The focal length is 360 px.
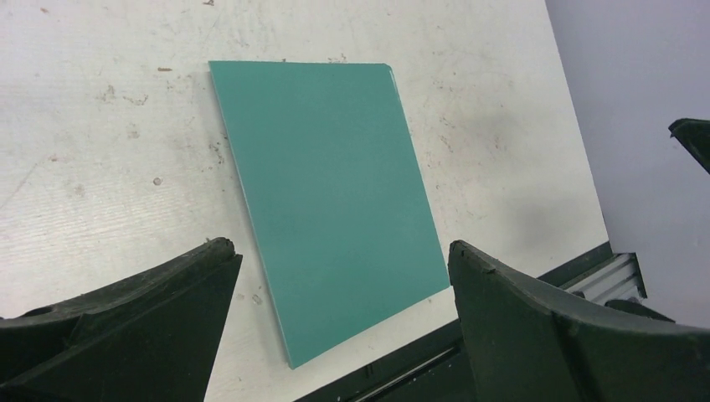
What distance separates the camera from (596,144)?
73.3 cm

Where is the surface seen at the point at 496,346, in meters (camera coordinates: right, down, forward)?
(0.039, 0.038, 0.098)

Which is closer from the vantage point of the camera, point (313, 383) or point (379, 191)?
point (313, 383)

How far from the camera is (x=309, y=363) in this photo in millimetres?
373

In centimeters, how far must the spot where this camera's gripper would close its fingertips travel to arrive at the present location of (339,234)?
26.1

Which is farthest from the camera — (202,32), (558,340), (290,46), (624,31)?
(624,31)

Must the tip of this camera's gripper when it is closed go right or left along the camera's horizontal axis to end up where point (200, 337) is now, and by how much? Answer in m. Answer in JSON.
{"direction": "left", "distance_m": 0.043}

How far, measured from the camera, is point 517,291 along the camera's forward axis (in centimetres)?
8.9

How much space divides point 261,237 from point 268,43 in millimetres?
216

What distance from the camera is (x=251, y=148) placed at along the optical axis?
0.374 meters

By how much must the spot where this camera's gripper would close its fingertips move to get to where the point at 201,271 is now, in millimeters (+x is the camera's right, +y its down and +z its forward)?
(-43, 4, -35)

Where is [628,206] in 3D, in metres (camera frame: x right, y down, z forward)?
(0.545, 0.002, 0.708)

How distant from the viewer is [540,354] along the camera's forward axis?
2.97 inches

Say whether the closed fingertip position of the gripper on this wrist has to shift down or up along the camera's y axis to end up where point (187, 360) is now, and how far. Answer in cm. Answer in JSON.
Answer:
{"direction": "down", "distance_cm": 2.9}

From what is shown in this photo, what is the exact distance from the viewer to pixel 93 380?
0.068 metres

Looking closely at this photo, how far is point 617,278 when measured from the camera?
0.691 metres

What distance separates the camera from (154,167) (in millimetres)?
328

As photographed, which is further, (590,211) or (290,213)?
(590,211)

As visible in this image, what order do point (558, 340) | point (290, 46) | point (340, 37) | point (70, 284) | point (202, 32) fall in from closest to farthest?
point (558, 340) → point (70, 284) → point (202, 32) → point (290, 46) → point (340, 37)

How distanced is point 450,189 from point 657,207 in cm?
46.5

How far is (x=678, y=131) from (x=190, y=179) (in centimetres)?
40.6

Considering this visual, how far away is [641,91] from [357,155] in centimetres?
58.4

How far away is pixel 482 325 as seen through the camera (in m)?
0.109

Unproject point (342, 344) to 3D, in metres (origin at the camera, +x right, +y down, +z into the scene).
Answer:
(-0.011, 0.151, 0.394)

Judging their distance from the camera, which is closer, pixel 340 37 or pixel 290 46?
pixel 290 46

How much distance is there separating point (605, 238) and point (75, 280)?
0.816m

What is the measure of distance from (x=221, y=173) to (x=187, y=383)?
276 millimetres
